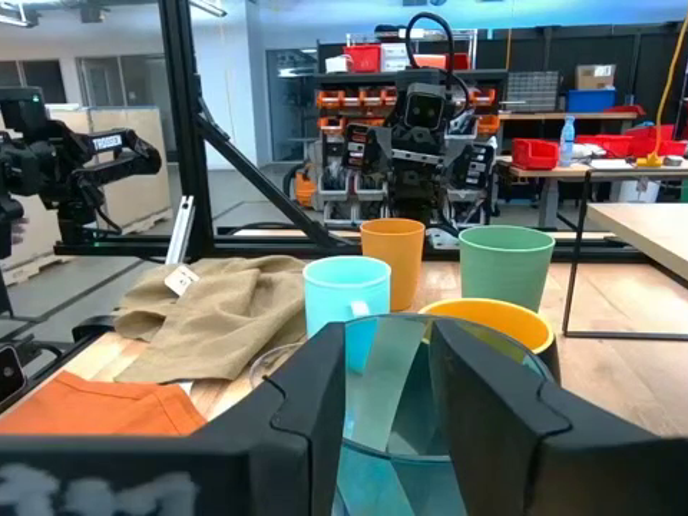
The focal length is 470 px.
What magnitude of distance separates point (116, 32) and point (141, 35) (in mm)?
255

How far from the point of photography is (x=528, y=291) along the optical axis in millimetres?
406

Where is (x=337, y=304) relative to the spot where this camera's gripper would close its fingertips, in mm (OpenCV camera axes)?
(-16, 23, 311)

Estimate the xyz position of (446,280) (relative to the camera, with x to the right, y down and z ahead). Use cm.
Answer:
(14.9, 3.2, 67.1)

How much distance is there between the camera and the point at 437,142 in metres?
0.584

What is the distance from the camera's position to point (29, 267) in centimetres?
316.8

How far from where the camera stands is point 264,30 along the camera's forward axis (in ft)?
16.960

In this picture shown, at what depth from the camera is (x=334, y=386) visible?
0.078 metres

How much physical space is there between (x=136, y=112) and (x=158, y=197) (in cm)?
74.7

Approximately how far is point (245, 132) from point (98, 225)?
188.12 inches

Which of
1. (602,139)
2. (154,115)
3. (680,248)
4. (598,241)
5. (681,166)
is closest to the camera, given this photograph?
(680,248)

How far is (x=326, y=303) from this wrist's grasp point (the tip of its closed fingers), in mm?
318

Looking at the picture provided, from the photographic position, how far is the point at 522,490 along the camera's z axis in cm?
6.2

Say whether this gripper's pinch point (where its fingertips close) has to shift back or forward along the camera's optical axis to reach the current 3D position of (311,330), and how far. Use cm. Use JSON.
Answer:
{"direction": "forward", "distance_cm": 34.6}

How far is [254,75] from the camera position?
5.269 metres

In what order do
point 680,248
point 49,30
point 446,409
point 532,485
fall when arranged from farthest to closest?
1. point 49,30
2. point 680,248
3. point 446,409
4. point 532,485

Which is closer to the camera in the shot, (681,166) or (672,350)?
(672,350)

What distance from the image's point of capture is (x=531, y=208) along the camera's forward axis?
4.103m

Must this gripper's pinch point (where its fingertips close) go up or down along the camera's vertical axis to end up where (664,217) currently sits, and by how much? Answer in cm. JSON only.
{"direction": "up", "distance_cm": 5.4}

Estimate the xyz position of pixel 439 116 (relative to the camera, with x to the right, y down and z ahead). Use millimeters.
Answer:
(120, -178, 583)

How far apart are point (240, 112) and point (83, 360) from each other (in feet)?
17.275

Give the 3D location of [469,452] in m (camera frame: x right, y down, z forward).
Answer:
(0.022, 0.034, 0.080)

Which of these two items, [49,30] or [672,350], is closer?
[672,350]

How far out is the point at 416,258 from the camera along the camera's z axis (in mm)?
555

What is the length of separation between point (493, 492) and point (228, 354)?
41.0 centimetres

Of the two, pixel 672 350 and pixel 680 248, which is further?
pixel 672 350

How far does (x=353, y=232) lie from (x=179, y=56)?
425 millimetres
